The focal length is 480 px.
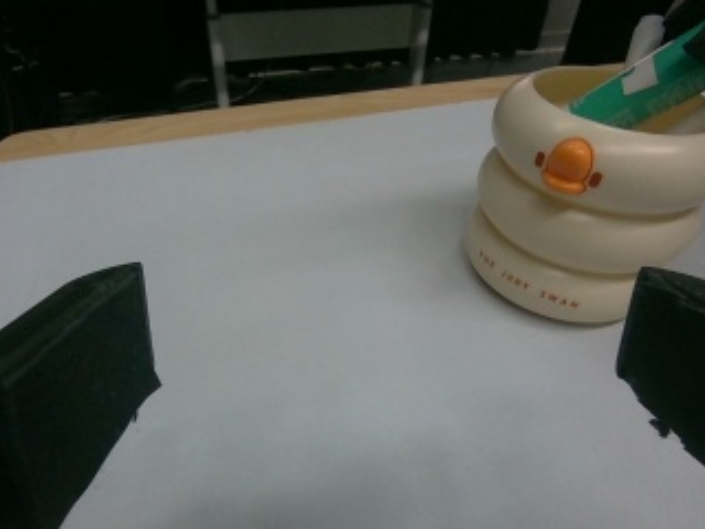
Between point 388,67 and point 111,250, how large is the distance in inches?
85.54

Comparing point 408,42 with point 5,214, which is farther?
point 408,42

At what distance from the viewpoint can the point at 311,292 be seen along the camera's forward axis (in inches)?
9.84

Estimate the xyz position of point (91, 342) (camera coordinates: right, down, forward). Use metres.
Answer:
(-0.038, 0.011, 0.069)

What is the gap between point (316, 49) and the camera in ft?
5.624

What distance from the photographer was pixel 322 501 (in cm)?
17.0

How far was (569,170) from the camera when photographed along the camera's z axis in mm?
189

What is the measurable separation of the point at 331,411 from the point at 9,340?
0.150 m

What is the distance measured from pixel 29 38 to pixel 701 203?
1998 mm

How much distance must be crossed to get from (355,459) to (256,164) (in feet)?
0.762

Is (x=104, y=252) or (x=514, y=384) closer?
(x=514, y=384)

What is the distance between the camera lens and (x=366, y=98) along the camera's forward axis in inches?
19.79

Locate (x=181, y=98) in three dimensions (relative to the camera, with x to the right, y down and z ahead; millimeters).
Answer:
(-672, -655, 1864)

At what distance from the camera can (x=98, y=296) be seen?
72mm

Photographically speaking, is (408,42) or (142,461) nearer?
(142,461)

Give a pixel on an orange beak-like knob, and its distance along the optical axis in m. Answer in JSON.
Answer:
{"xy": [565, 166], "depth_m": 0.189}

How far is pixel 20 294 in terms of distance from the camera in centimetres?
23.8

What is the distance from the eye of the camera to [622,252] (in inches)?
8.06
